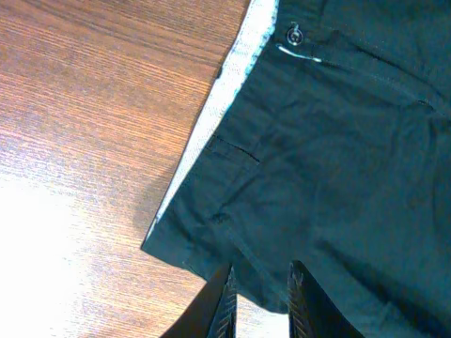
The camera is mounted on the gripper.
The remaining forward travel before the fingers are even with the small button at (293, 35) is 24 centimeters.
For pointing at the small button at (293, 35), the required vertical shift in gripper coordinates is up.
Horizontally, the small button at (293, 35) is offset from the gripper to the right.
